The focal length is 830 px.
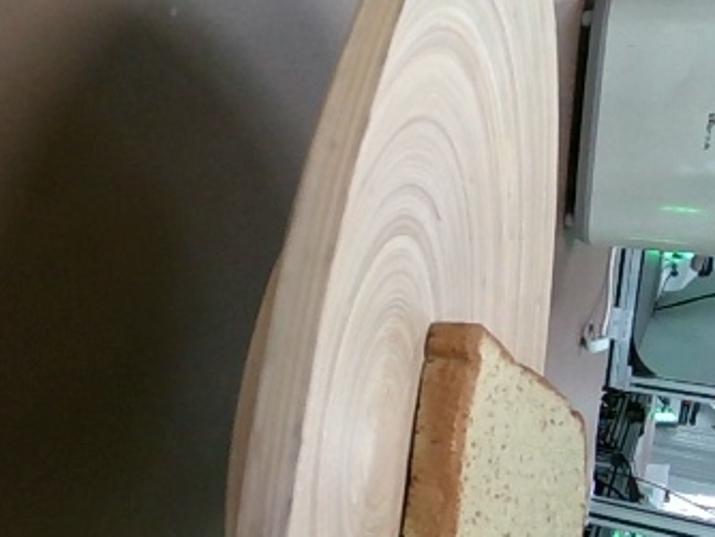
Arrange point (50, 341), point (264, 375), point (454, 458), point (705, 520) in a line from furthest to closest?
point (705, 520)
point (454, 458)
point (50, 341)
point (264, 375)

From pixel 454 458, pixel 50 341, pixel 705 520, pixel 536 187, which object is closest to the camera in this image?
pixel 50 341

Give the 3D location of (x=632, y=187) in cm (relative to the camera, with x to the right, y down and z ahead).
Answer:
(25.7, -7.5, 80.4)

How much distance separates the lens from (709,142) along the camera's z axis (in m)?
0.767

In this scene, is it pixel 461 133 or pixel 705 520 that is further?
pixel 705 520

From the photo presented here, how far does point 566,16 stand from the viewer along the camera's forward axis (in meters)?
0.720

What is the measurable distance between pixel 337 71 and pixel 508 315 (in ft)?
0.659

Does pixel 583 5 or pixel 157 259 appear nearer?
pixel 157 259

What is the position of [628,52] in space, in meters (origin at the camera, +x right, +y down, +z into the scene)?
(0.242, -0.193, 0.780)

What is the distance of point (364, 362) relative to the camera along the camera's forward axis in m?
0.212

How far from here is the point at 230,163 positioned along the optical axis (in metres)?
0.253

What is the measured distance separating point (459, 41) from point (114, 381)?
0.425 feet

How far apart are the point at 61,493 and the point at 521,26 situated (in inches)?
7.84

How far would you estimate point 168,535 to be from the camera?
0.784ft

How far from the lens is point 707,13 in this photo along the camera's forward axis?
75.8cm

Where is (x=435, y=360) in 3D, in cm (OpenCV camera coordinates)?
(2.4, 2.8, 25.5)

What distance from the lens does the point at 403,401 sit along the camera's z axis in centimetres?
24.2

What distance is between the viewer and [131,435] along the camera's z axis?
0.219m

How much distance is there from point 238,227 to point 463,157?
7.3cm

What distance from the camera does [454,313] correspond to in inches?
10.83

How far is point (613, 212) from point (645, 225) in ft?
0.105

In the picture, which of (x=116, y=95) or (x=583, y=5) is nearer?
(x=116, y=95)

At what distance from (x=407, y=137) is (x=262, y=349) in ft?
0.353
